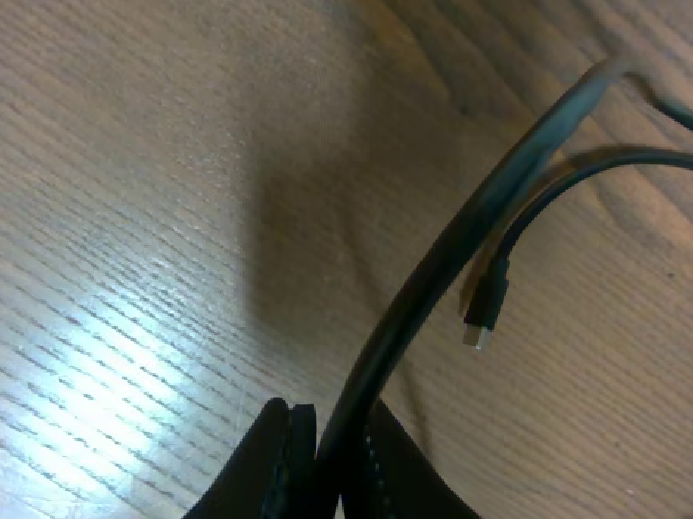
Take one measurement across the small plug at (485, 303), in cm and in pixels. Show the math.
Actual size: about 3.3 cm
Edge pixels: (471, 344), (502, 258)
Size in the image = sqrt((502 - 471)^2 + (344 - 258)^2) = 91 px
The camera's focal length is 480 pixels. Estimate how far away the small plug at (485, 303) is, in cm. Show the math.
Distance from the camera = focal length * actual size / size in the image = 480 * 3.3 / 91 = 17.4 cm
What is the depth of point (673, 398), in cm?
18.6
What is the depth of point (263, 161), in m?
0.157
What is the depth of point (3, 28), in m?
0.143
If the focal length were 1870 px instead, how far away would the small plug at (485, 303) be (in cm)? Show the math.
Distance from the camera = focal length * actual size / size in the image = 1870 * 3.3 / 91 = 67.8 cm
